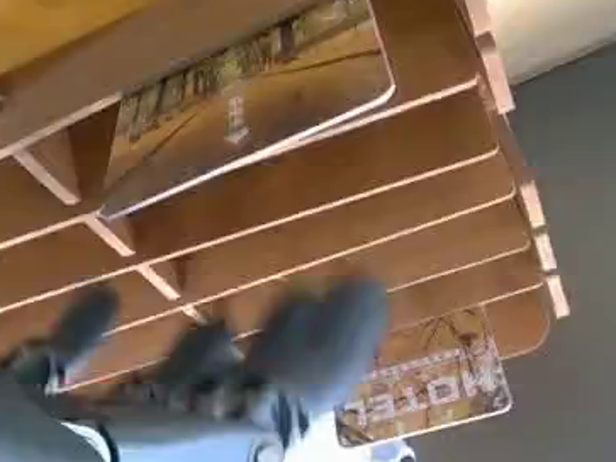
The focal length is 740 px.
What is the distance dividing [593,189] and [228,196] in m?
0.194

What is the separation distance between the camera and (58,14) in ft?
0.488

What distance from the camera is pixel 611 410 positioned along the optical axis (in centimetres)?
28.9

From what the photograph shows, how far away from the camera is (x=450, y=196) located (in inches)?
7.51

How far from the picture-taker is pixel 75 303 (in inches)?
8.11

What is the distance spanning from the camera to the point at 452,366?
0.221 m

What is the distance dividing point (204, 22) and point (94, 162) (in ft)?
0.168

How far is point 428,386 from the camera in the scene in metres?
0.221

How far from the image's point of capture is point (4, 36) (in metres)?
0.152

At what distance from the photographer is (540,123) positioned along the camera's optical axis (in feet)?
1.132

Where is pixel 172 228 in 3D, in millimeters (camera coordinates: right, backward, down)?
(-36, -190, -1)

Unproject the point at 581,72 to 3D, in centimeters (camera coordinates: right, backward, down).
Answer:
(12.0, -34.5, -7.1)

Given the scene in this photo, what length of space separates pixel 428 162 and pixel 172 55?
6.7 centimetres

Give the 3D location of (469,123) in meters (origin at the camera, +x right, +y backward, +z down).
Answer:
(0.036, -0.175, -0.025)

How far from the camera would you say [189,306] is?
0.209 meters
